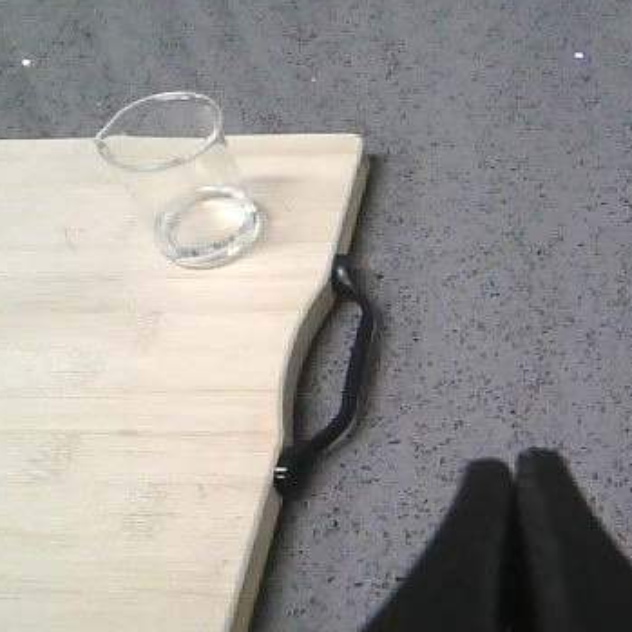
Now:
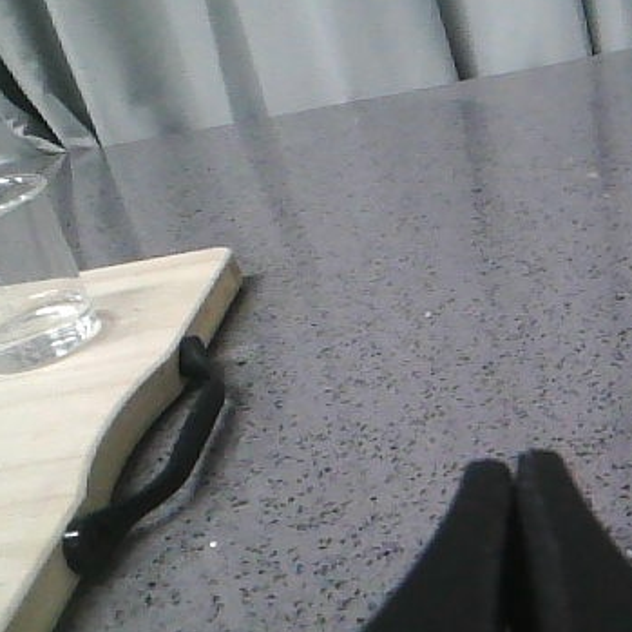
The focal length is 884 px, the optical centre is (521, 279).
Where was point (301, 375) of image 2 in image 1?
[431, 305]
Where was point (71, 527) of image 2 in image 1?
[278, 465]
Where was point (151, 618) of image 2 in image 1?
[340, 542]
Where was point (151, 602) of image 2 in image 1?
[338, 526]
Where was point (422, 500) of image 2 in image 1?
hidden
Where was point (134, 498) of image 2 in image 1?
[318, 436]
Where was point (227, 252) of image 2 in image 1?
[359, 141]
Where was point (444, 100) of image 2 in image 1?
out of view
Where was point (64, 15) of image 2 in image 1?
out of view
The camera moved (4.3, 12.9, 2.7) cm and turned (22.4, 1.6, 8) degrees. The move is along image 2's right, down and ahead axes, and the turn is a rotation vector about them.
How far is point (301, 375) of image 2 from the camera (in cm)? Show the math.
In image 1: (431, 305)
Lens distortion: small
Corrected for the turn = (431, 305) rotated by (-22.4, -1.6, -8) degrees = (427, 690)
Parallax in y = 690 - 375 = 315 px
Pixels from centre = 690 - 279 = 411 px
Depth = (focal length * move down - pixels from centre * move ahead) / parallax = (884 * 12.9 - 411 * 2.7) / 315 = (11403.6 - 1109.7) / 315 = 10293.9 / 315 = 32.7 cm
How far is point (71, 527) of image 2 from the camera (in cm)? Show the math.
In image 1: (278, 465)
Lens distortion: small
Corrected for the turn = (278, 465) rotated by (-22.4, -1.6, -8) degrees = (262, 929)
Parallax in y = 929 - 527 = 402 px
Pixels from centre = 929 - 279 = 650 px
Depth = (focal length * move down - pixels from centre * move ahead) / parallax = (884 * 12.9 - 650 * 2.7) / 402 = (11403.6 - 1755) / 402 = 9648.6 / 402 = 24.0 cm
